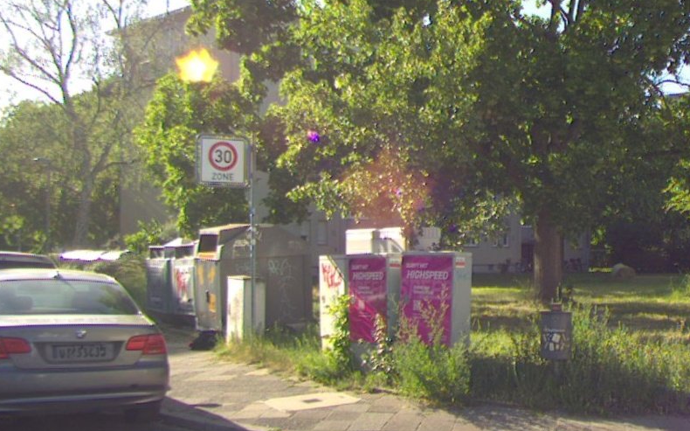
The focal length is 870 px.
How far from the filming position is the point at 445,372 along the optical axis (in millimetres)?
8362

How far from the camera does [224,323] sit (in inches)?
512

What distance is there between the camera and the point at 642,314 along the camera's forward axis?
1521 cm

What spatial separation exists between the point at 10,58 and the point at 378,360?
2872 cm

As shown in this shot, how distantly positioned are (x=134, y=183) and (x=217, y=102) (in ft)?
77.0

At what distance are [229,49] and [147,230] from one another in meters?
27.4

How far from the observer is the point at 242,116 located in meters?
21.6

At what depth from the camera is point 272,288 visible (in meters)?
14.6

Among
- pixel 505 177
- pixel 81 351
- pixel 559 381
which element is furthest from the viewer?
pixel 505 177

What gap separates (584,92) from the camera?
43.0 ft

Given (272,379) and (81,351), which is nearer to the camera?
(81,351)

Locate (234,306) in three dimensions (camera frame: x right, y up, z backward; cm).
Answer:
(-159, -130, -1323)

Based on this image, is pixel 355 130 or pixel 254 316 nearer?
pixel 355 130

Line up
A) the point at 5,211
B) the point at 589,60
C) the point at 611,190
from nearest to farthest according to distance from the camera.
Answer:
1. the point at 589,60
2. the point at 611,190
3. the point at 5,211

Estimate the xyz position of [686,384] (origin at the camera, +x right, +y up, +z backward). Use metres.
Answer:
(3.26, -1.55, -7.88)

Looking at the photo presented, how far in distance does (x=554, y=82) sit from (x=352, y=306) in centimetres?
661

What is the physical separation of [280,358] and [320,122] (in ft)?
9.50

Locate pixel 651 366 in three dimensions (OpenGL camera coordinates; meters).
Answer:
(2.91, -1.39, -7.90)

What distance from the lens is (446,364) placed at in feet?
27.2

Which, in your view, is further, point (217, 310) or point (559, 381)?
point (217, 310)

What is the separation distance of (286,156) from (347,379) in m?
6.65

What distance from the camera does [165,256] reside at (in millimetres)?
16973

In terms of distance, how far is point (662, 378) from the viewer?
814 cm
